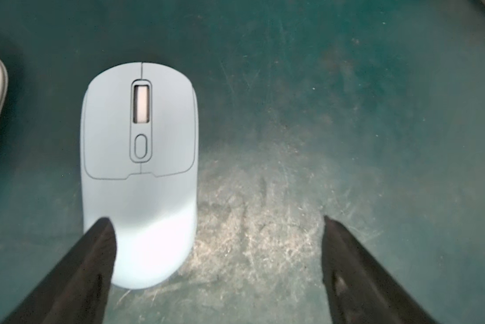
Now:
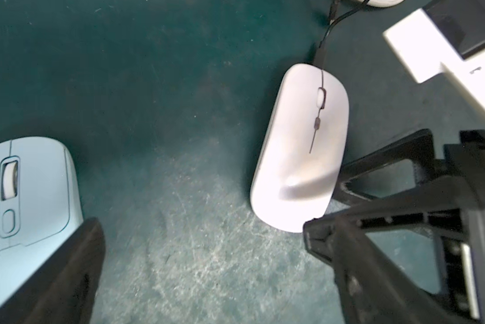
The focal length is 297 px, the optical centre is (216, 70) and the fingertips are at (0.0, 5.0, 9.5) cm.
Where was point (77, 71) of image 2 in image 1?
[207, 9]
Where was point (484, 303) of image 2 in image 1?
out of view
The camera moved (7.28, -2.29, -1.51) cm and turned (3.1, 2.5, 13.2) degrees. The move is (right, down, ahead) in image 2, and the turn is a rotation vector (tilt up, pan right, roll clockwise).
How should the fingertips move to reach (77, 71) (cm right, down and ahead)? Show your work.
In image 1: (207, 9)
Lens distortion: small
With the camera's turn undone = (207, 9) rotated by (-3.1, -2.5, -13.2) degrees = (182, 30)
Disparity in x = 182 - 77 = 105 px
Pixels from centre = 182 - 216 = -34 px
Depth = (focal length * move right - pixels from centre * move ahead) / disparity = (297 * 7.28 - (-34) * (-1.51)) / 105 = (2162.16 - 51.34) / 105 = 2110.82 / 105 = 20.1 cm
Right of the camera = (x - centre x) * depth / focal length = (77 - 216) * 20.1 / 297 = -9.4 cm
Down from the camera = (y - centre y) * depth / focal length = (71 - 70) * 20.1 / 297 = 0.1 cm
Offset = (right, down, depth) - fingertips = (-9.4, 0.1, 20.1) - (0.0, 5.0, 9.5) = (-9.4, -4.9, 10.6) cm
Between the fingers? no
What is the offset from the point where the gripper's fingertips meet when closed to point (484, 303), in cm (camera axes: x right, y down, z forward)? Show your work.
In image 1: out of view, so can't triangulate
Depth by eye: about 11.3 cm
Right of the camera: about 10.2 cm
Down from the camera: about 8.3 cm
Offset = (right, down, depth) - fingertips = (10.2, 8.3, 11.3) - (0.0, 5.0, 9.5) = (10.2, 3.3, 1.8) cm
Between the fingers? no
